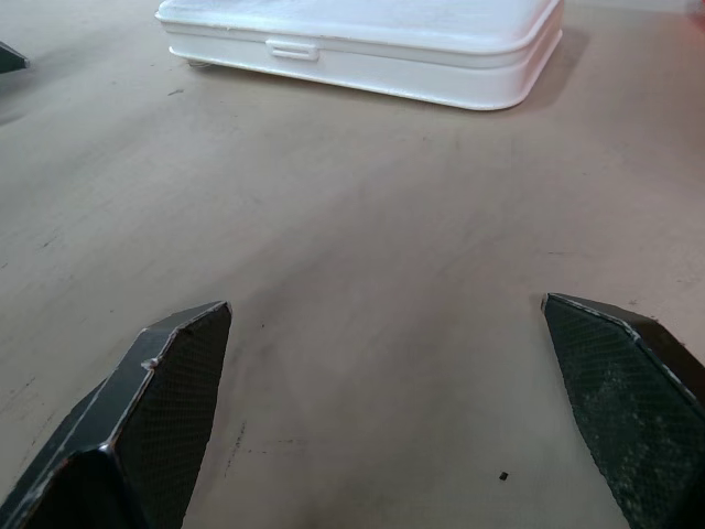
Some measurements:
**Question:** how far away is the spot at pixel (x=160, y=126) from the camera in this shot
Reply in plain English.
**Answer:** Somewhere near 20.4 centimeters.

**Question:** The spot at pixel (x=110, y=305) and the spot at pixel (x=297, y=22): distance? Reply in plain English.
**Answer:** That's roughly 13.8 centimeters.

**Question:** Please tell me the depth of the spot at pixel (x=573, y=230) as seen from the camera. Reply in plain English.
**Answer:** 12.0 centimeters or so.

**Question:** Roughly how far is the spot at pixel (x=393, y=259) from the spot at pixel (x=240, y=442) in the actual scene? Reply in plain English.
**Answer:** Close to 6.1 centimeters.

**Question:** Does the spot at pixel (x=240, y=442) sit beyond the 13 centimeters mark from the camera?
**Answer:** No

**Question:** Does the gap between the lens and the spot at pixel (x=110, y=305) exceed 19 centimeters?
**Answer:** No

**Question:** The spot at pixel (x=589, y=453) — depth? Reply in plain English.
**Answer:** Looks like 8.5 centimeters.

